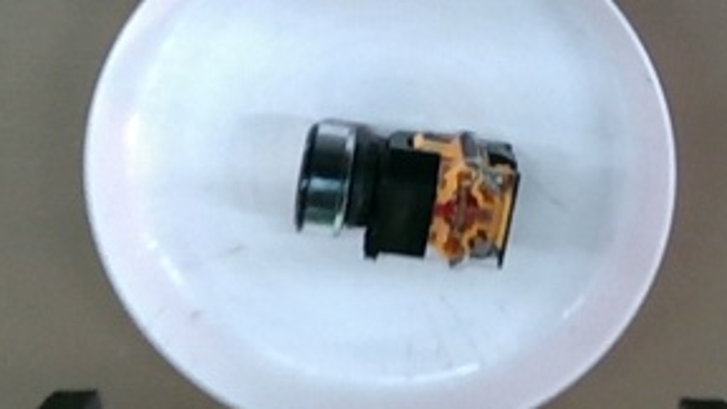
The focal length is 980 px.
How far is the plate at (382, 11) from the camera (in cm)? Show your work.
Physical size ≈ 18.5 cm
Opposite edges: (87, 170), (675, 170)
Apparent size = 675 - 87 = 588 px
Depth = focal length × physical size / apparent size = 980 × 18.5 / 588 = 30.8 cm
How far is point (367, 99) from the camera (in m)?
0.32
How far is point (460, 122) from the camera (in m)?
0.32
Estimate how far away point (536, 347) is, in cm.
33.2
